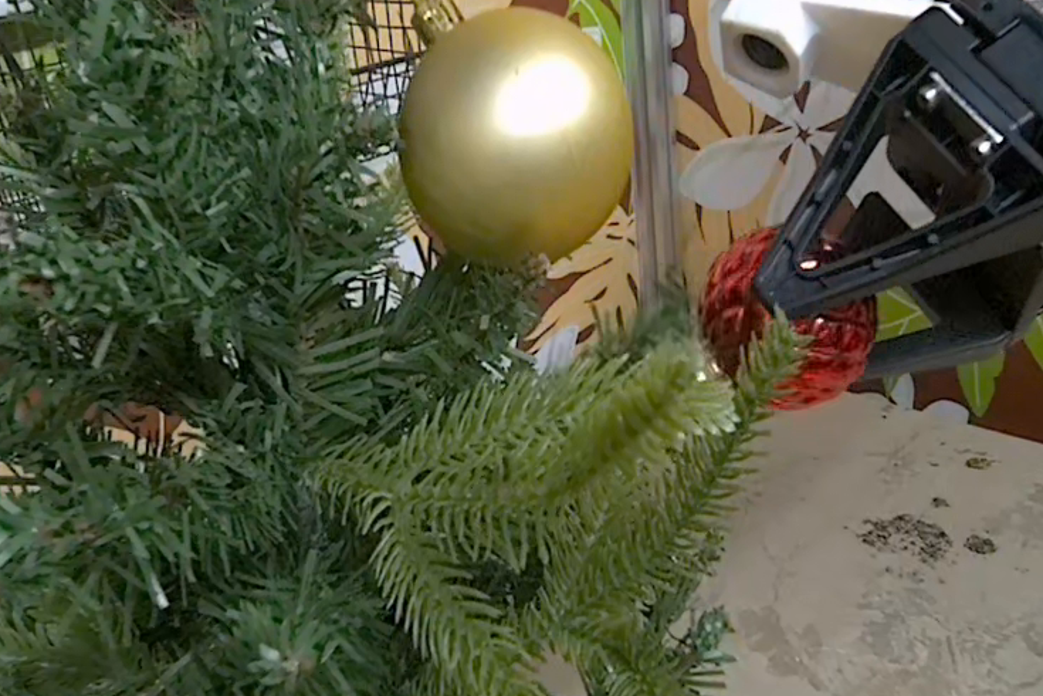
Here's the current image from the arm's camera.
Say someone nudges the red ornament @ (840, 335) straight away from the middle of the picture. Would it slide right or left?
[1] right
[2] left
1
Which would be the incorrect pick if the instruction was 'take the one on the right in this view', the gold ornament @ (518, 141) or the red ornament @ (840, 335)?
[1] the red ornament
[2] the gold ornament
2
